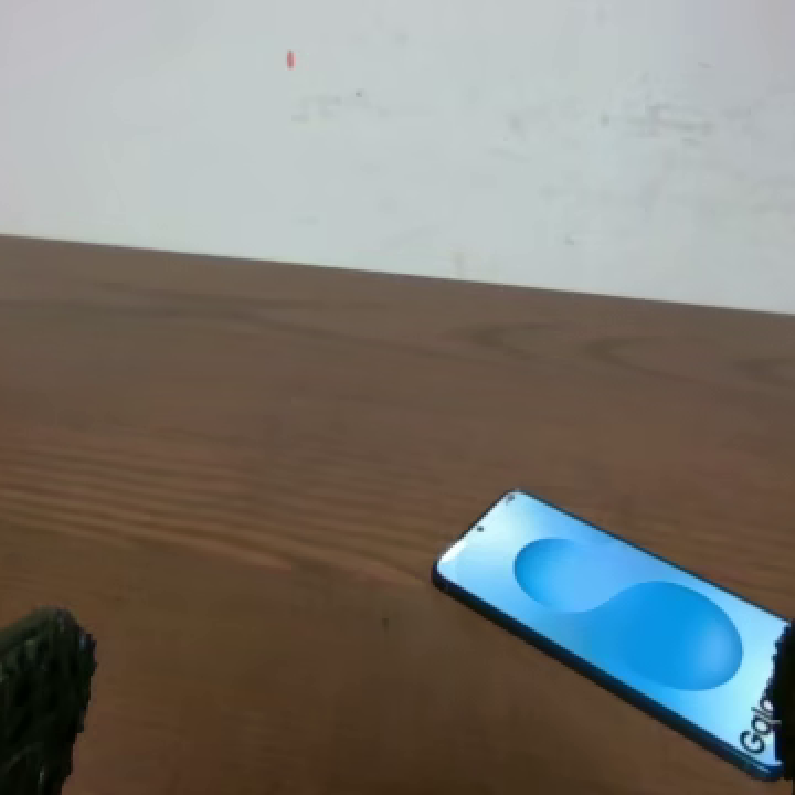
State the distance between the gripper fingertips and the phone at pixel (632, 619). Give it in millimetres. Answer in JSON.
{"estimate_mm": 234}
